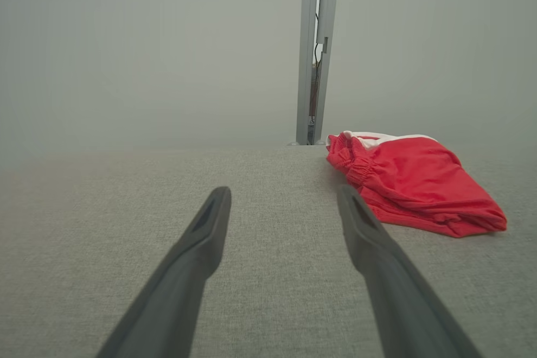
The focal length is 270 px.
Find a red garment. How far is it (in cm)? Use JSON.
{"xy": [415, 186], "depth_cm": 27.2}
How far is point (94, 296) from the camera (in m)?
0.189
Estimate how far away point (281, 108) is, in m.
0.664
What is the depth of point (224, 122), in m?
0.671
